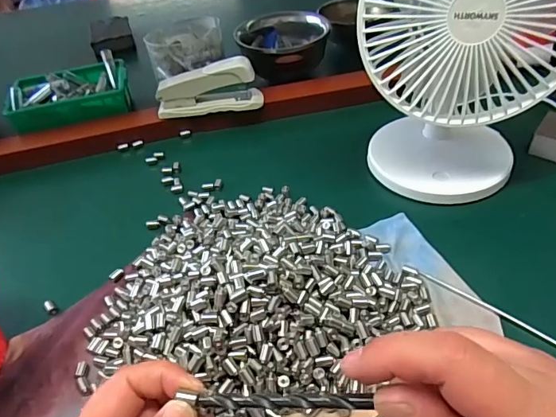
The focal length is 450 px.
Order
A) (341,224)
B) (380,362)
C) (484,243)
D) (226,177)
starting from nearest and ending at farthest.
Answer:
(380,362), (341,224), (484,243), (226,177)

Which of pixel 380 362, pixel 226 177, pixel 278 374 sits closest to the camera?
pixel 380 362

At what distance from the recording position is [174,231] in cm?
41.3

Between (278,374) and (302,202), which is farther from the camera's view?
(302,202)

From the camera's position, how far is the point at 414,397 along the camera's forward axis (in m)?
0.167

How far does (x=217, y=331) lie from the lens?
0.966 feet

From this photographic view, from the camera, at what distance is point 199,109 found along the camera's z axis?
0.538 m

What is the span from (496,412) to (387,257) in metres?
0.226

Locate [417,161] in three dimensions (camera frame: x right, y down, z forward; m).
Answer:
(0.137, -0.046, 0.445)

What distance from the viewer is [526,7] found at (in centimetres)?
35.0

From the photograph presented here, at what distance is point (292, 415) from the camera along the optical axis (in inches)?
11.21

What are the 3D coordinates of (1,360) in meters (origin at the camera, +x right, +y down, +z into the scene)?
(-0.207, 0.113, 0.326)

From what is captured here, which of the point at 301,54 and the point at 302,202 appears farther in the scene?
the point at 301,54

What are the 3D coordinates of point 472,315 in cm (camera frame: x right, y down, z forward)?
(14.2, 7.8, 32.9)

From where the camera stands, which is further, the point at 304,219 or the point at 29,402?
the point at 304,219

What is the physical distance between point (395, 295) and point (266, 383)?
119 millimetres

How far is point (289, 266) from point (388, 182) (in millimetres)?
159

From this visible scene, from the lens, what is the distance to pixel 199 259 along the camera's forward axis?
361mm

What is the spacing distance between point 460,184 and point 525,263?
0.132 meters

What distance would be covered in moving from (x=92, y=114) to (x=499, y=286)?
51.9cm

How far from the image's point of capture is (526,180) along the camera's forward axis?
46.9 cm

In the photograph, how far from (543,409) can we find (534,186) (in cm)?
37.1

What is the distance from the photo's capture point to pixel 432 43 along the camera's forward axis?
14.15 inches
